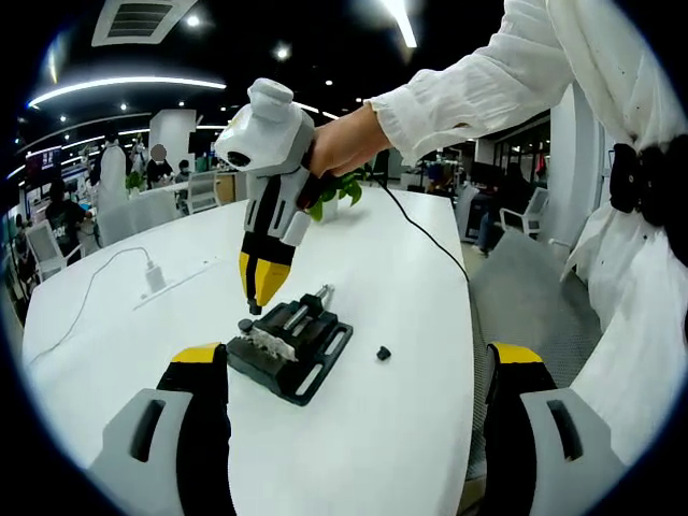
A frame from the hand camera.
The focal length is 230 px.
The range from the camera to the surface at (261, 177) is 21.6 cm.
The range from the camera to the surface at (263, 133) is 15.4 cm.
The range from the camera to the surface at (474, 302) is 41.3 cm.
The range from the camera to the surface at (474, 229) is 291.3 cm.
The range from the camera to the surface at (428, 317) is 36.8 cm.
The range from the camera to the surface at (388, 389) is 23.3 cm.
